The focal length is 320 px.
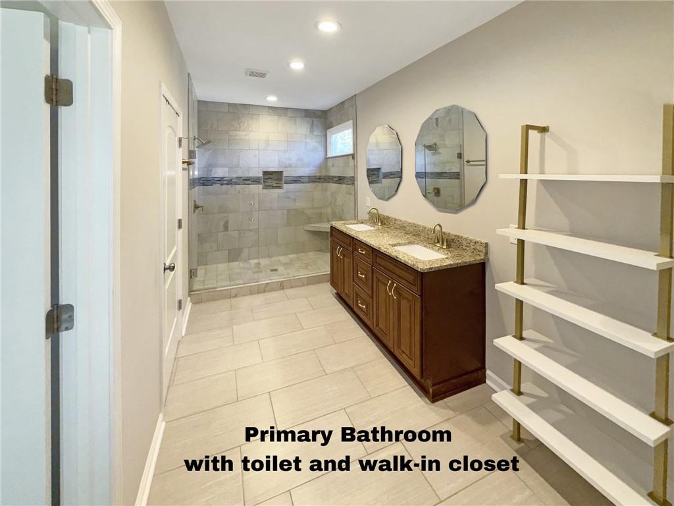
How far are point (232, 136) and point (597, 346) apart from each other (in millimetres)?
4745

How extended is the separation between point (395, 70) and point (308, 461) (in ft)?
10.6

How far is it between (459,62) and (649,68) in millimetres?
1234

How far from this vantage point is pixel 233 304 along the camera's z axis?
146 inches

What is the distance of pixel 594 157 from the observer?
1587 mm

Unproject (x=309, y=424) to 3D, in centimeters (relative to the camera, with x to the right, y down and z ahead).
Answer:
(-17, 102, 191)

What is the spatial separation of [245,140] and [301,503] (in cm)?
455

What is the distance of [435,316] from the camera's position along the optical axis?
2100mm

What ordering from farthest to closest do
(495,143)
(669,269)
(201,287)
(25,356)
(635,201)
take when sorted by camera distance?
(201,287) → (495,143) → (635,201) → (669,269) → (25,356)

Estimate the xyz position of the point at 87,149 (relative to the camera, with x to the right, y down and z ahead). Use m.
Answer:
(-0.78, -0.32, 1.00)

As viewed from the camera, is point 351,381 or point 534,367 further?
point 351,381

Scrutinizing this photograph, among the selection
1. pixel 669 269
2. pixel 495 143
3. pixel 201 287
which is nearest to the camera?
pixel 669 269

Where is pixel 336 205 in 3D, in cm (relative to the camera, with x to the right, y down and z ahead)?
(-2, -75, 506)

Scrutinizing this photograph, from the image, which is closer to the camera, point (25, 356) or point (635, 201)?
point (25, 356)

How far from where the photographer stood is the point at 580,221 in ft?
5.45

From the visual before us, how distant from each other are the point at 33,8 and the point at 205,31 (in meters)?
1.63

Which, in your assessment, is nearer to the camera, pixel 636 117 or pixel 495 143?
pixel 636 117

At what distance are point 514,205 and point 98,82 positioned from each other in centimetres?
213

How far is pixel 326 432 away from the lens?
1852mm

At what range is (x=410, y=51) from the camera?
2604mm

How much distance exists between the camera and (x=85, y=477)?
1.10 metres

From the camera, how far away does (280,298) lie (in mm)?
3869

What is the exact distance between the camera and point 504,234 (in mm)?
1752
